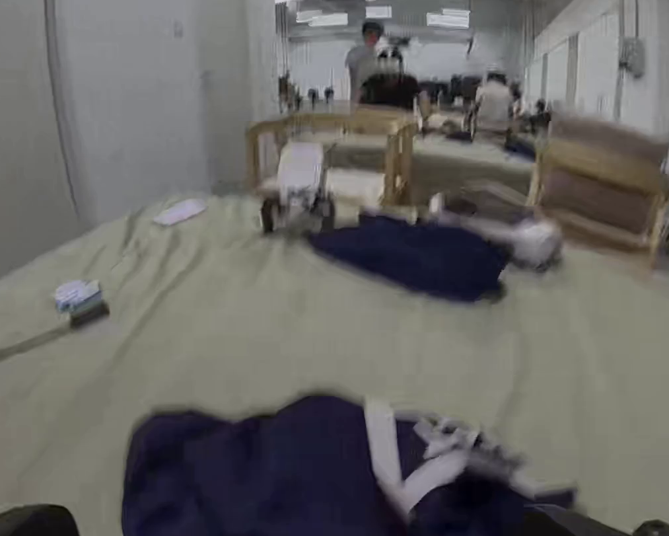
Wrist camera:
Pixel (112, 74) — depth?
1684 millimeters
Need depth of pixel (591, 316) from the camera.
522 millimeters
Along the viewing direction, how far away is pixel (16, 229)?
1341 millimeters
Are the camera and pixel (241, 202) separated by more than 2000 millimeters? Write 1 for yes and 0 for no.
0
